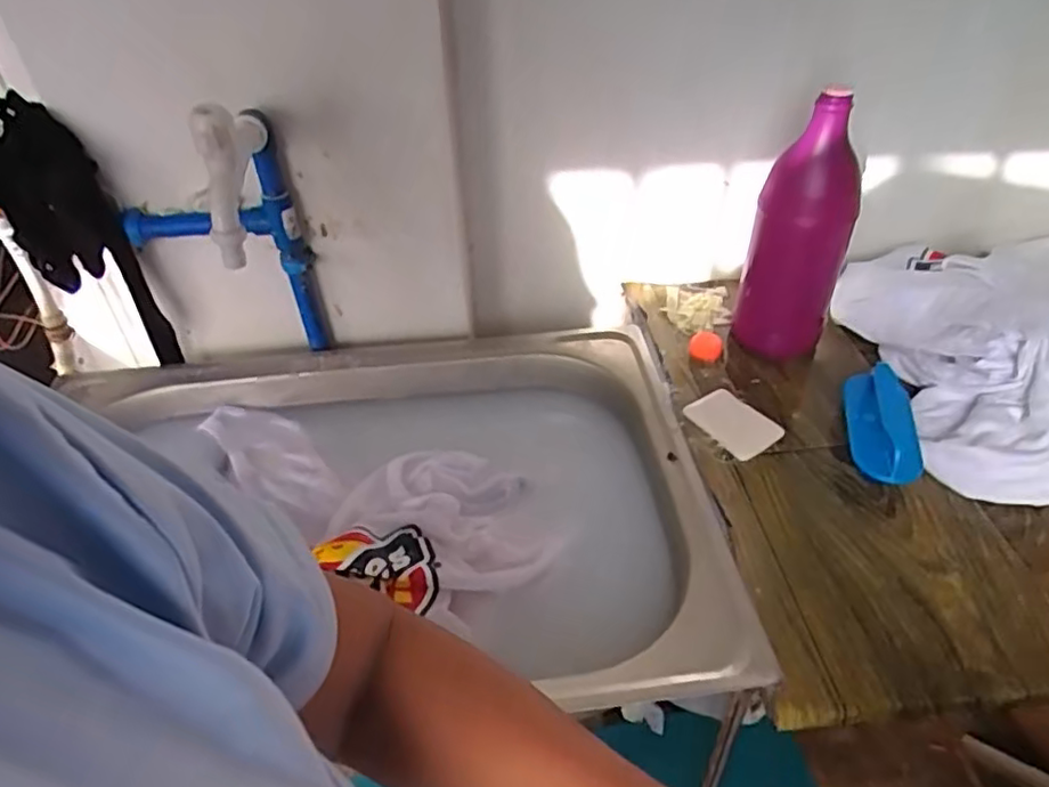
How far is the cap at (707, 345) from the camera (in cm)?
70.4
